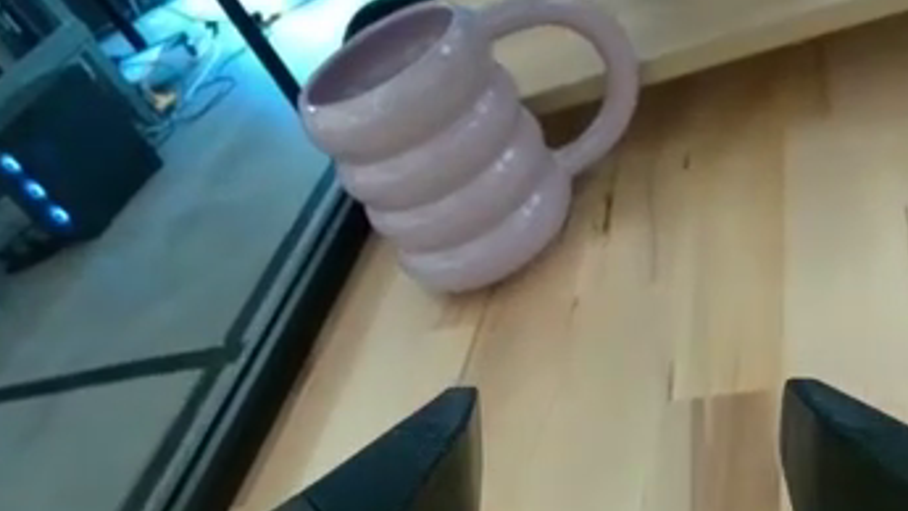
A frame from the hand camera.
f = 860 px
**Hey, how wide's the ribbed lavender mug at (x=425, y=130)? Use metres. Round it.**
~0.13 m

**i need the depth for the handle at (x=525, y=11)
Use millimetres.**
~351 mm

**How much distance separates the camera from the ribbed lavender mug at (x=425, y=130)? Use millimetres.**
~329 mm

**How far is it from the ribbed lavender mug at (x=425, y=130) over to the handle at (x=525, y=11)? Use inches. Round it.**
~3 in

